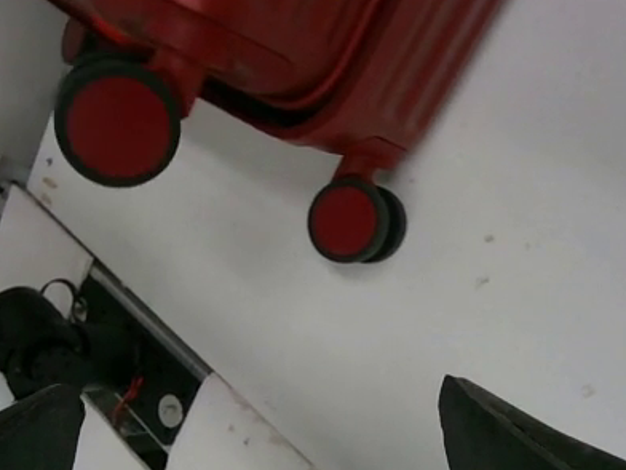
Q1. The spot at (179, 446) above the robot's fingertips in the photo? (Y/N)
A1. N.

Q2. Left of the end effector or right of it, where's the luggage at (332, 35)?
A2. Right.

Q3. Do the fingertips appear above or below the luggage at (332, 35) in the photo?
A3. Below.

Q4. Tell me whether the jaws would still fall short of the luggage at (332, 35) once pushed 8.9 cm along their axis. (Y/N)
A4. Y.

